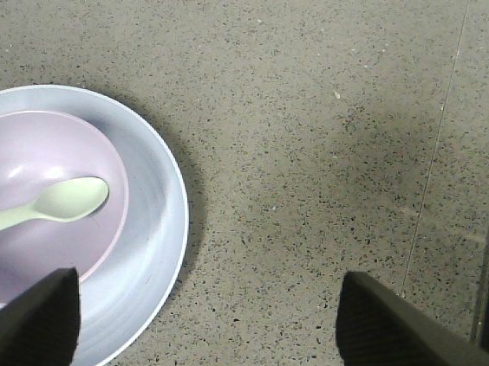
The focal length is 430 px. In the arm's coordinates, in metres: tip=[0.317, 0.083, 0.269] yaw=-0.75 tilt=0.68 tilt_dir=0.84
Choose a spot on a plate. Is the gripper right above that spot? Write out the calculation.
Plate: pixel (127, 290)
Where the gripper would land: (209, 318)
Offset right in the picture: about -0.060 m
Offset up in the picture: about 0.019 m
Picture right, in the arm's axes = (cos(yaw), sin(yaw)) = (cos(-0.75), sin(-0.75)) = (0.732, -0.682)
Picture up, in the arm's axes = (-sin(yaw), cos(yaw)) = (0.682, 0.732)
Move = offset right * picture right + offset up * picture up = -0.060 * (0.732, -0.682) + 0.019 * (0.682, 0.732) = (-0.031, 0.055) m
Goal = tip + move = (0.317, 0.083) + (-0.031, 0.055) = (0.286, 0.138) m
Distance to move = sqrt((-0.031)^2 + 0.055^2) = 0.063 m
Lined up (within 0.02 m)? 0.063 >= 0.02, so no
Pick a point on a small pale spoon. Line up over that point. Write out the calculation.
Small pale spoon: pixel (71, 199)
Where the gripper would land: (209, 318)
Offset right in the picture: about -0.104 m
Offset up in the picture: about 0.084 m
Picture right, in the arm's axes = (cos(yaw), sin(yaw)) = (cos(-0.75), sin(-0.75)) = (0.732, -0.682)
Picture up, in the arm's axes = (-sin(yaw), cos(yaw)) = (0.682, 0.732)
Move = offset right * picture right + offset up * picture up = -0.104 * (0.732, -0.682) + 0.084 * (0.682, 0.732) = (-0.019, 0.132) m
Goal = tip + move = (0.317, 0.083) + (-0.019, 0.132) = (0.298, 0.215) m
Distance to move = sqrt((-0.019)^2 + 0.132^2) = 0.133 m
Lined up before moving (within 0.02 m)? 0.133 >= 0.02, so no
